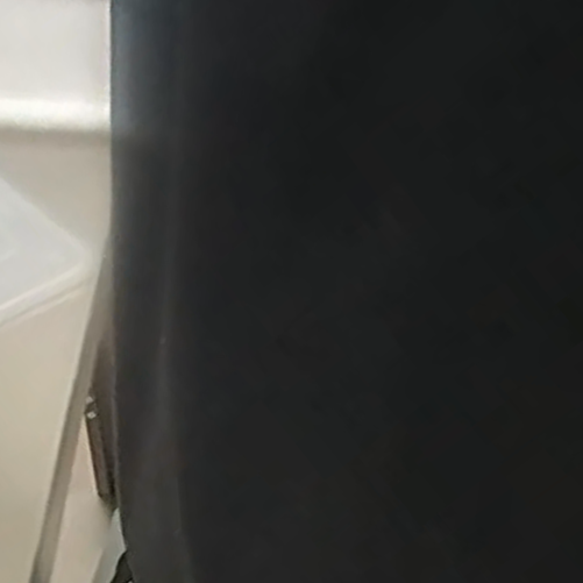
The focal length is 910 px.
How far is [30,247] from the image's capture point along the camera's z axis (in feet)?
2.65

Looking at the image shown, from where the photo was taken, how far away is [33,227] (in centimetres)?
82.6

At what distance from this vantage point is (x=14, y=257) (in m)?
0.80

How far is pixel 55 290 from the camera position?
31.07 inches

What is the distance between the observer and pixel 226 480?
429 mm

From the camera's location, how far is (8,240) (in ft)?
2.67
